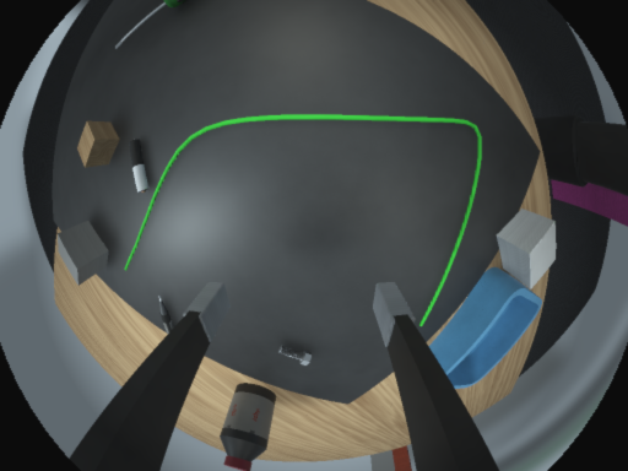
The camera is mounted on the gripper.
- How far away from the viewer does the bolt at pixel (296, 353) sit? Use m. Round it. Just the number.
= 0.17
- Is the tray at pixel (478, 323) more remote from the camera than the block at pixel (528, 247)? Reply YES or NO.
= YES
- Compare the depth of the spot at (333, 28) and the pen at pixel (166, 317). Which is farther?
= pen at pixel (166, 317)
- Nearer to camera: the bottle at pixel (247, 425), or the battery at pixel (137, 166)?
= battery
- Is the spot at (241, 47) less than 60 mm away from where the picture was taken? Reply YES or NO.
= NO
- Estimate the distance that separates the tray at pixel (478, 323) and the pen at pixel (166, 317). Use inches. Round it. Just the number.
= 12
